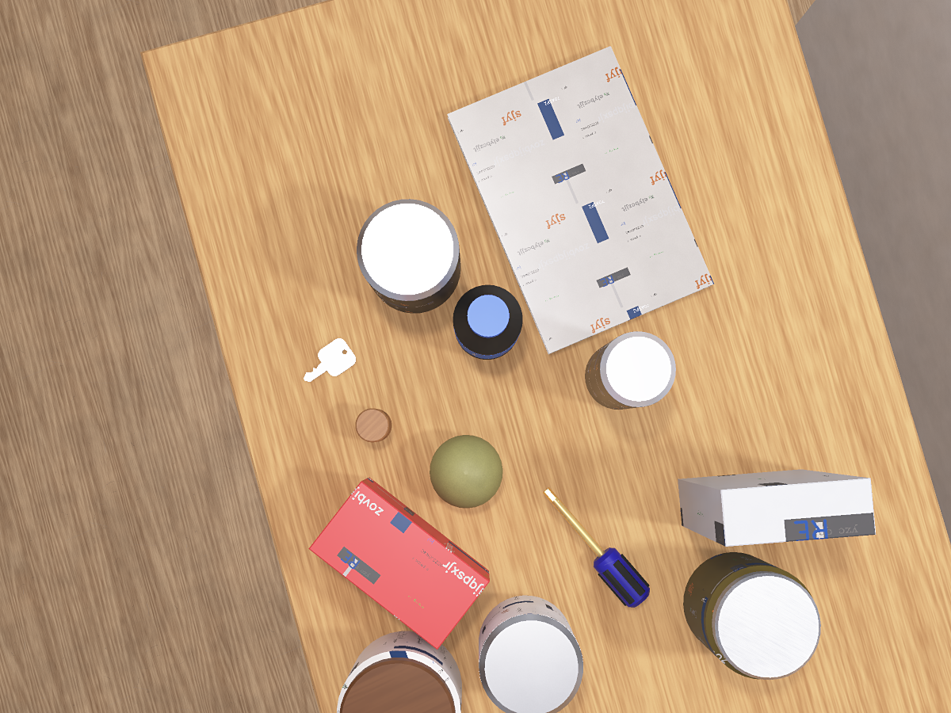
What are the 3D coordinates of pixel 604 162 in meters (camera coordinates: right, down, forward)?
(0.102, -0.154, 1.028)

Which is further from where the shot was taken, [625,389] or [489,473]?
[489,473]

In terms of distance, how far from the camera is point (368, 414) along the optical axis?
0.997 meters

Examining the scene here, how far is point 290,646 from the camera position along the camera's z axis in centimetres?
169.2

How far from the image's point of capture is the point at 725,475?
1020 millimetres

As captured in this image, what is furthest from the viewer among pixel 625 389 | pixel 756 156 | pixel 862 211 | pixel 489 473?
pixel 862 211

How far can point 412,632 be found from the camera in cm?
101.0

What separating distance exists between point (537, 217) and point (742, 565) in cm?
31.2

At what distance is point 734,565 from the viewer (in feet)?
3.101

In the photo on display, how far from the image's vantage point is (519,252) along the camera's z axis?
102.4 centimetres

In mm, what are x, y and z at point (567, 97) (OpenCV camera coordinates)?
(74, -207, 1031)

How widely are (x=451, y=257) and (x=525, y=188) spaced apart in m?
0.131

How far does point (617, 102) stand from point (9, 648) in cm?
114.2

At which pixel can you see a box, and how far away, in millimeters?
[401,562], 949 millimeters

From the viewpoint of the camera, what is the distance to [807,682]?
1019mm

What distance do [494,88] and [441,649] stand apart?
447 mm

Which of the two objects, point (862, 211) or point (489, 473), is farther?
point (862, 211)

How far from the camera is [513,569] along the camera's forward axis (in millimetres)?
1024

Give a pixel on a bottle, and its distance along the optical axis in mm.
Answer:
[487, 322], 925 mm
